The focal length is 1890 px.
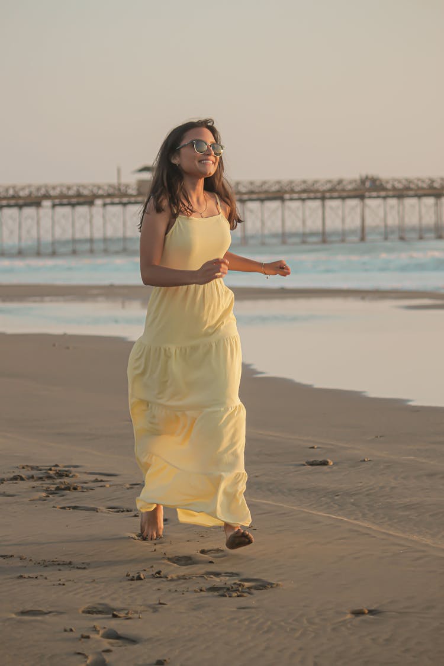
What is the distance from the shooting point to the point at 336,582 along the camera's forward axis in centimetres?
643

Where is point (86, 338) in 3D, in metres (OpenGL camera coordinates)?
(-1.74, -0.08, -24.29)

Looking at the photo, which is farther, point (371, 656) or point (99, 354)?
point (99, 354)

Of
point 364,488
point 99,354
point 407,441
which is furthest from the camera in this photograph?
point 99,354

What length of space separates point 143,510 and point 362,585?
144 cm

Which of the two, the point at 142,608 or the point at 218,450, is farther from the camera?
the point at 218,450

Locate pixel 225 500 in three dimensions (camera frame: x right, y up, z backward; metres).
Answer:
(0.01, -0.64, -7.19)

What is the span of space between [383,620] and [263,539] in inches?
72.3

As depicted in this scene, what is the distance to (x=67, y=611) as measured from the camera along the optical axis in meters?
5.87

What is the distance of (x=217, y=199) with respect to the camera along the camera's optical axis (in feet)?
25.8

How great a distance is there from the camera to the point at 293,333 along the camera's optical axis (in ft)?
81.4

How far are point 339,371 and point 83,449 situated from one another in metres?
6.98

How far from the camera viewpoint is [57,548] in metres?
7.22

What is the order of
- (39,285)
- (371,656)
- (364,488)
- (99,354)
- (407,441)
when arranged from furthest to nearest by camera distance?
(39,285), (99,354), (407,441), (364,488), (371,656)

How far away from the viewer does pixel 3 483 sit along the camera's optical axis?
9.11m

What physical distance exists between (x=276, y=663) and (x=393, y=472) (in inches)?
176

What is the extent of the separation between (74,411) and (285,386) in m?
2.88

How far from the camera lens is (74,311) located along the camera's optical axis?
1372 inches

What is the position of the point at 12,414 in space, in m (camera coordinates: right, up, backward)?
(-1.47, -0.58, -13.27)

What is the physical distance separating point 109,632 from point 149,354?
2185mm

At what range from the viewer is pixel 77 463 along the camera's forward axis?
33.2ft

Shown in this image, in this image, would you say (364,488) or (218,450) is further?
(364,488)

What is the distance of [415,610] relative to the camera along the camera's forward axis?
5.86 meters
